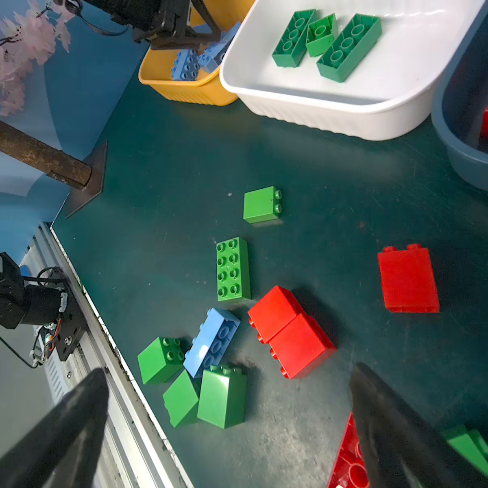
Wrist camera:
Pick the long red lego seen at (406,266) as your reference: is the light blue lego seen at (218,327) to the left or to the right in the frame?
left
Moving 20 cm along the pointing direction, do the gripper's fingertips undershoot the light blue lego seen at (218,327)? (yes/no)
no
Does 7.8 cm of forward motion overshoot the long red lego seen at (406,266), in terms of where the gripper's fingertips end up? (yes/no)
no
